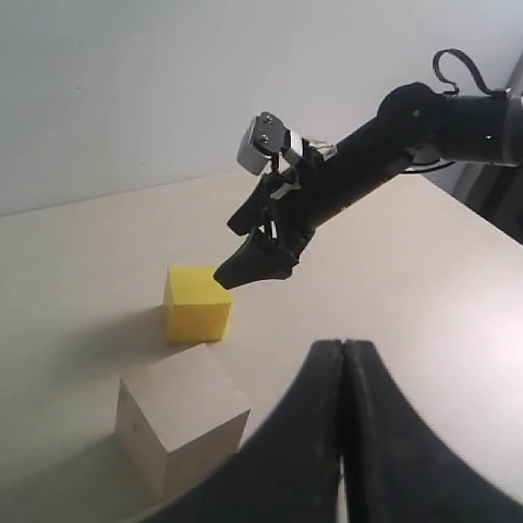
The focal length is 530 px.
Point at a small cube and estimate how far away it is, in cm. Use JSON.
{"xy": [183, 413], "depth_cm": 43.0}
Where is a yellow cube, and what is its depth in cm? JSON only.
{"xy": [195, 302], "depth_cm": 56.0}
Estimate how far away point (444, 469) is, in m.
0.070
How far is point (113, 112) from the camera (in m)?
0.683
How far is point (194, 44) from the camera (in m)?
0.704
